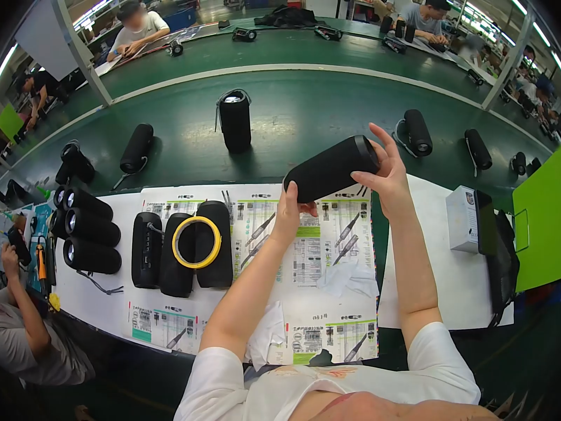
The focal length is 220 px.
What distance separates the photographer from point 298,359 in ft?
1.079

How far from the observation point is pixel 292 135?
0.545m

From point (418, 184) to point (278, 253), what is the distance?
0.398 meters

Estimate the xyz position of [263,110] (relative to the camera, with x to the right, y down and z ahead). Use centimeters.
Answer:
(-5.0, -29.9, 59.2)

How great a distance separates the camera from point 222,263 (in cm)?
36.2

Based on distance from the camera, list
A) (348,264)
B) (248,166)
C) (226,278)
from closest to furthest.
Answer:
(226,278) → (348,264) → (248,166)

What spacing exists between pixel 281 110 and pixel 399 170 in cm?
43.2

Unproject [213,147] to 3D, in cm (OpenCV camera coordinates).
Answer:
(-17.5, -16.6, 52.9)

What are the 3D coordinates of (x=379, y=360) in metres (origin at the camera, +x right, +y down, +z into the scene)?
(0.192, 0.291, 0.309)

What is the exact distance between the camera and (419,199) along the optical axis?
0.457 meters

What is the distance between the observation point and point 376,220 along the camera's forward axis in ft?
1.411

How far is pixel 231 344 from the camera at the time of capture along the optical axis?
28.8cm

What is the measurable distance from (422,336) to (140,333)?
547 millimetres

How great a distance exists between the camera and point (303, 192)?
346mm

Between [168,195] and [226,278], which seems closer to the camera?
[226,278]

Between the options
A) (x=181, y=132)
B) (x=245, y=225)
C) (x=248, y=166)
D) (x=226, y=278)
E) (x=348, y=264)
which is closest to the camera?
(x=226, y=278)

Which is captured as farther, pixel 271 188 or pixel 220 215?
pixel 271 188

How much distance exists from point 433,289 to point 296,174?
12.54 inches

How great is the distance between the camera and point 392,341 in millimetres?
330

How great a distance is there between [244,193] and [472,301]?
626mm

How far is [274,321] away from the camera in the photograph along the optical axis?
35.8 centimetres

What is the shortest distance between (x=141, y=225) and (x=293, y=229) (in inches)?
12.09
